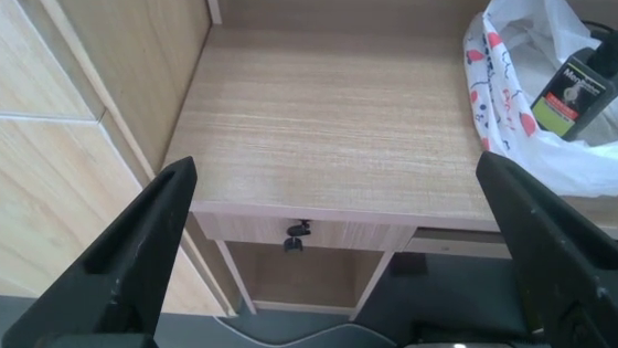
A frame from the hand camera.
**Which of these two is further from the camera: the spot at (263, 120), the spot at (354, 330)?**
The spot at (354, 330) is the farther one.

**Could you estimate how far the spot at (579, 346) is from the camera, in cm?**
It's roughly 8.1 cm from the lens.

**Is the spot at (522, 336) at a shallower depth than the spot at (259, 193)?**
nope

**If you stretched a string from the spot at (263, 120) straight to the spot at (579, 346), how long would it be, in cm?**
Close to 41.4 cm.

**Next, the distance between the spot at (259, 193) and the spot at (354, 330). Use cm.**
~73.8 cm

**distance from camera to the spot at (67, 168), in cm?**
About 37.5 cm from the camera.

